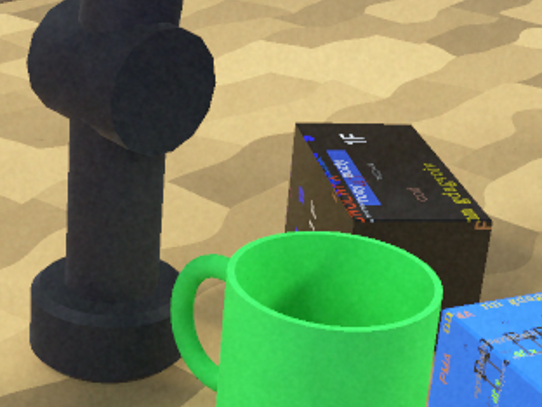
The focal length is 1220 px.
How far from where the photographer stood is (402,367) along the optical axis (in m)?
0.45

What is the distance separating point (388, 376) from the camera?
451 mm

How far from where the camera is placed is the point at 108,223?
541mm

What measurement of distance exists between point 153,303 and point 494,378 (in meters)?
0.29

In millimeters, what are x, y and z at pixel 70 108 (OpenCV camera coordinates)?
(-86, -41, 524)

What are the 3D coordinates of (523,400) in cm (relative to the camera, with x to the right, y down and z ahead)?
(5.8, 4.5, 28.1)

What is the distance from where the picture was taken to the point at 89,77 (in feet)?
1.66

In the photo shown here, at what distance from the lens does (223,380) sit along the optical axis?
0.48m

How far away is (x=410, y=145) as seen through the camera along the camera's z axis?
2.204 ft

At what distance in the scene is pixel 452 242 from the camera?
0.59 meters

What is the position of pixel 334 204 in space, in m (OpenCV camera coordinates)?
(0.032, 0.000, 0.606)

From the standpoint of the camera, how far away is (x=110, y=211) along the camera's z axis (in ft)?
1.77

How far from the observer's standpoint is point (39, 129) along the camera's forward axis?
0.85m
